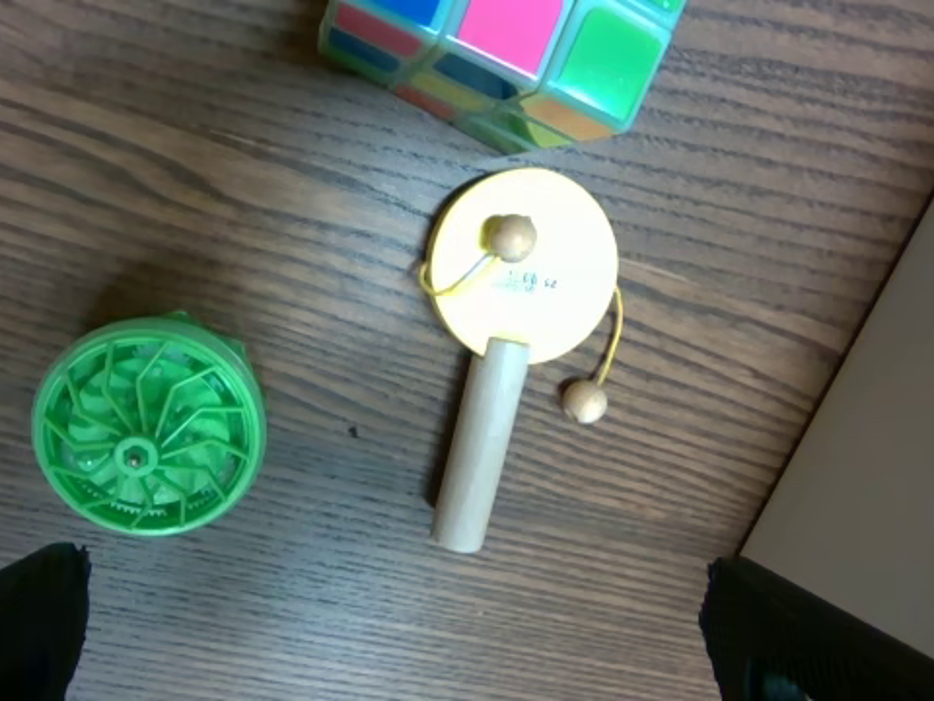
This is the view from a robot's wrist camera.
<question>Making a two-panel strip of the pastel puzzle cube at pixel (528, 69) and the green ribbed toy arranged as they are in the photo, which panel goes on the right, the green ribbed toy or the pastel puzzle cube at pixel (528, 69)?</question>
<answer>the pastel puzzle cube</answer>
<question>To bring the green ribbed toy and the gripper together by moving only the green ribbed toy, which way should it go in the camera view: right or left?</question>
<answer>right</answer>
